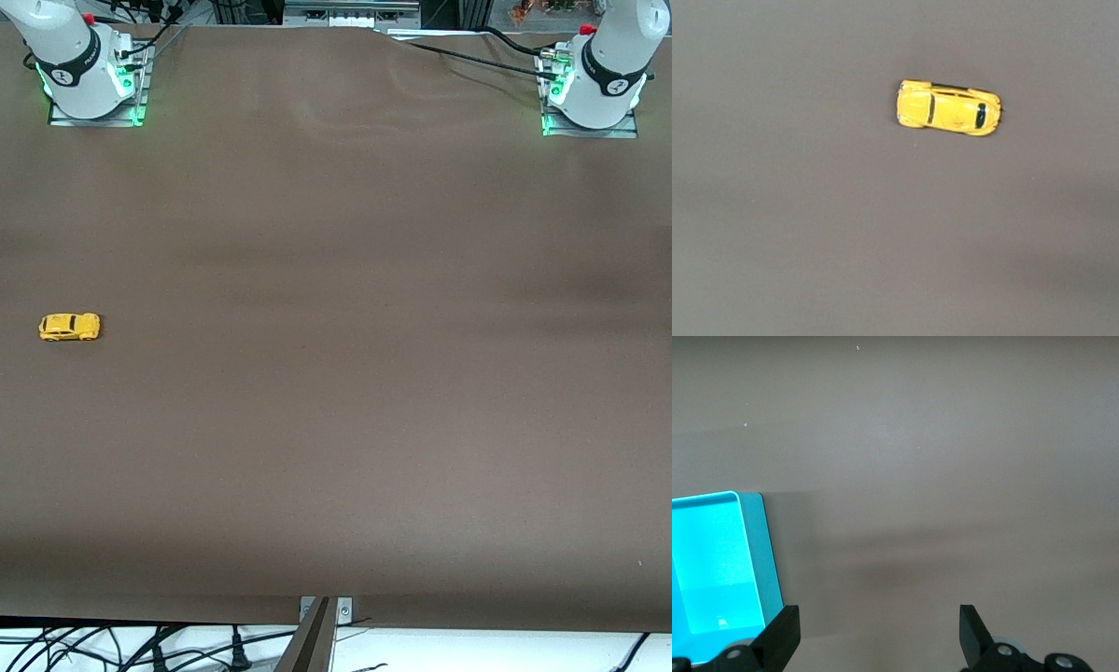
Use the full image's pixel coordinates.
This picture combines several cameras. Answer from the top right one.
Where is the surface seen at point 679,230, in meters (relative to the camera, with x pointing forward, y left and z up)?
(0.610, 0.251, -0.074)

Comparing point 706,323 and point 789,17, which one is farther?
point 706,323

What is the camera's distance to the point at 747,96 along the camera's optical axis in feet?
1.82

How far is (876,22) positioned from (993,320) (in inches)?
14.41

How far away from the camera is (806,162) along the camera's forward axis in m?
0.56

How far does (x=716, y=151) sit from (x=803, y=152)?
0.10 meters

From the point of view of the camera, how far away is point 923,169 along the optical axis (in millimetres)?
548

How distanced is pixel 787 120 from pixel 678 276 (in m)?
0.24

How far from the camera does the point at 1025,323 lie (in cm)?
58.1

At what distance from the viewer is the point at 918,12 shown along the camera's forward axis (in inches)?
19.91

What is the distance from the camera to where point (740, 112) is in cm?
56.0

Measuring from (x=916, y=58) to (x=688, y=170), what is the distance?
0.940 feet

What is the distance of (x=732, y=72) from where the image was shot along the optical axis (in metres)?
0.55

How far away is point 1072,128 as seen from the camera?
51.3cm

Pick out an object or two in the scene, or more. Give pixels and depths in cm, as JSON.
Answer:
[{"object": "car", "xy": [948, 108], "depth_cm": 49.2}]

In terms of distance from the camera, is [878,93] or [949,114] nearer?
[949,114]

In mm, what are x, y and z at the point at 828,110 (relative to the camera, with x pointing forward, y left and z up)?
(545, 70, 61)

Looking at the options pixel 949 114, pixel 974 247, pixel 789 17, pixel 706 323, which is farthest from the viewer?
pixel 706 323
